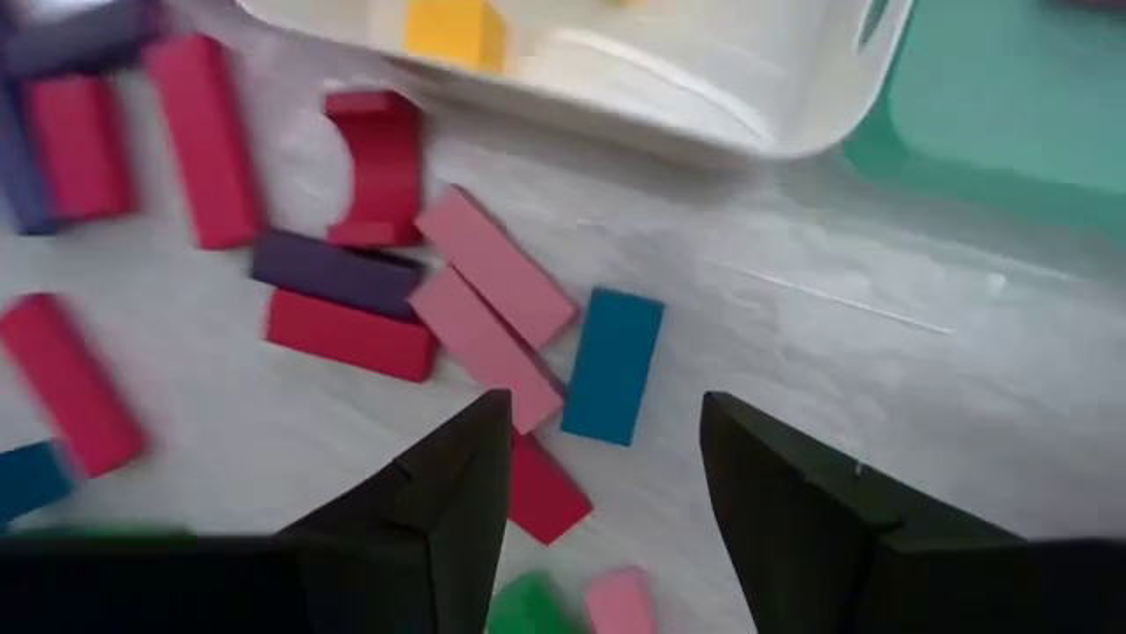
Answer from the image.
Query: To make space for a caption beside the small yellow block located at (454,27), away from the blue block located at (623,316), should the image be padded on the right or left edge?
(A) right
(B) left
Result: (B)
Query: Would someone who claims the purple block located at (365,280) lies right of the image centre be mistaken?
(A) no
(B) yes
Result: (B)
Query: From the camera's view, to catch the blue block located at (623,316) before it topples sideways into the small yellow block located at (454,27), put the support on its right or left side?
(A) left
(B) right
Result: (A)
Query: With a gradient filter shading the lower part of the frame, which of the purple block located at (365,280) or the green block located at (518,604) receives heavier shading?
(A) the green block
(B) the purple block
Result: (A)
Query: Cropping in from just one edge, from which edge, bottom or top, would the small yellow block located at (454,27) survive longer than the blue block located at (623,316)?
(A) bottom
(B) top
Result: (A)
